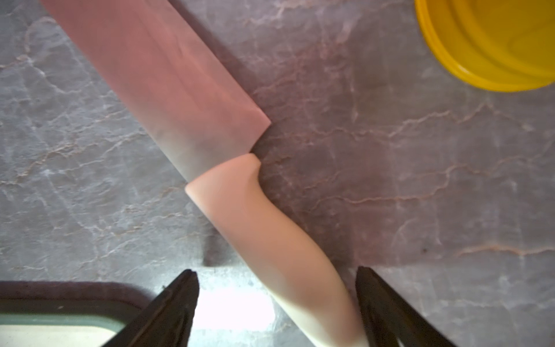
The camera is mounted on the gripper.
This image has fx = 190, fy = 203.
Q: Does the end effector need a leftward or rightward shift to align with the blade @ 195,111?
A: Confirmed: left.
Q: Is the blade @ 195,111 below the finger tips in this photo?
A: No.
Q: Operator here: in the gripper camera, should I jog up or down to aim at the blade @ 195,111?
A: That's a move up.
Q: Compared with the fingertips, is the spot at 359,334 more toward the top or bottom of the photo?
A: The spot at 359,334 is nearer the bottom of the photo than the fingertips.
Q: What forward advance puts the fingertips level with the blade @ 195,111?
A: The blade @ 195,111 is 0.034 meters ahead.
